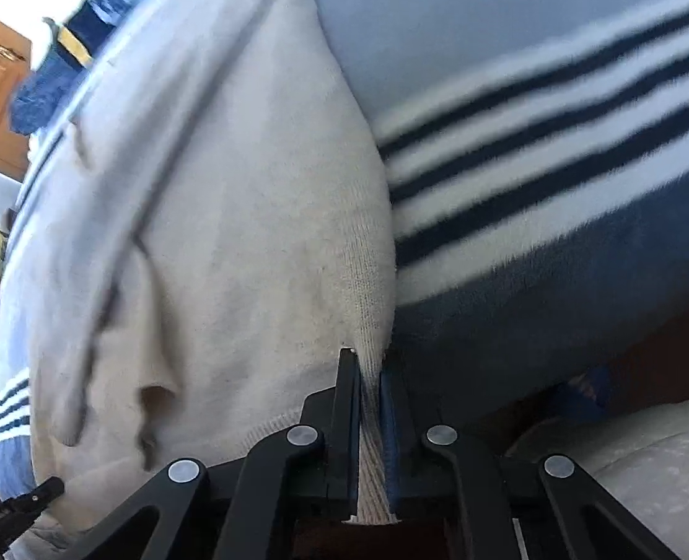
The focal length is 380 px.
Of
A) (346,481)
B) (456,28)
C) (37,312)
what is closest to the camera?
(346,481)

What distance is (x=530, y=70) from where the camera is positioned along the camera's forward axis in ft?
0.45

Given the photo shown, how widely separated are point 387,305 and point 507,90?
0.11 metres

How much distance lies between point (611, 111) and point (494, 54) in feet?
0.20

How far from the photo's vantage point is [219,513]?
0.07m

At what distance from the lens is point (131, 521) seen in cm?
5.1

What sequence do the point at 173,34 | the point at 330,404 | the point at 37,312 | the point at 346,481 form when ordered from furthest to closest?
the point at 173,34, the point at 37,312, the point at 330,404, the point at 346,481

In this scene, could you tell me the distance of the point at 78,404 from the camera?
0.720ft

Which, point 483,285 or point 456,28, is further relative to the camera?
point 456,28

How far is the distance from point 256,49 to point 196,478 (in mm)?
245

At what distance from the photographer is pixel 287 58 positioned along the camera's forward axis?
0.636 feet

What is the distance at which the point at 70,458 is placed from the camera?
22.9cm

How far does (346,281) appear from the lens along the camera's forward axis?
0.13 m

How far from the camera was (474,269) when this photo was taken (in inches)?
5.20

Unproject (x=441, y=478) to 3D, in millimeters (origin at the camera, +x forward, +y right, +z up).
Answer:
(68, 19, -41)

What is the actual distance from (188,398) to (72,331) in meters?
0.14

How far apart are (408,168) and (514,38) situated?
0.290 ft

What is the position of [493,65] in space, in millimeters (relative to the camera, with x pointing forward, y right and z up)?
(145, 68, 99)

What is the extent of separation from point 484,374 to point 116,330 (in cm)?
20.9

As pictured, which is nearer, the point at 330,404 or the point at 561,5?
the point at 330,404

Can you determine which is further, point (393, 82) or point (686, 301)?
point (393, 82)

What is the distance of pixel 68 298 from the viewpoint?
0.24 metres

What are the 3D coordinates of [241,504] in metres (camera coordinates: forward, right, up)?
(0.058, -0.019, -0.040)
